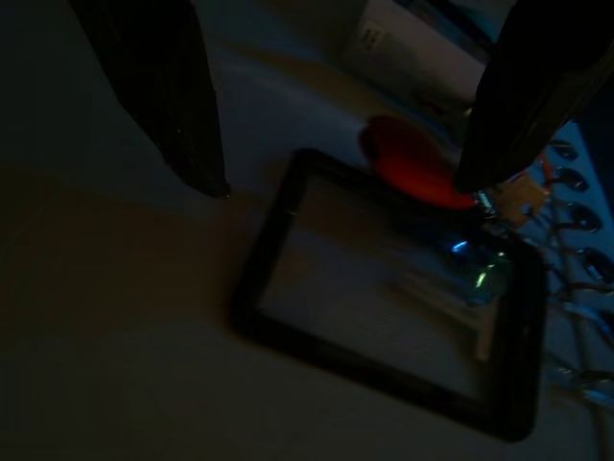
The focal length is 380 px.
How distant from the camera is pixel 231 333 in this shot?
0.316 ft

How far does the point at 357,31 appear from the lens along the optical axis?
165 millimetres

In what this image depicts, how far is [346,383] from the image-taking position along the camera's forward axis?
0.10 metres

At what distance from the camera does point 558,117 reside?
70mm

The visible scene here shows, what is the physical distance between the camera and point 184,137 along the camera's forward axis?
0.08 metres

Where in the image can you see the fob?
(412, 165)

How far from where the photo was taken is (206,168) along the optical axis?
89mm

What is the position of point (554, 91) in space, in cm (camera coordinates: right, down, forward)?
(4.3, -2.6, 6.6)

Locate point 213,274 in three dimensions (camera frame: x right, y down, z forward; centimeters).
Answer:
(-2.5, 1.0, 10.2)

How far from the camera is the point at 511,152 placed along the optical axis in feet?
0.26

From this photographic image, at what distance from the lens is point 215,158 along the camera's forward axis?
0.09 meters
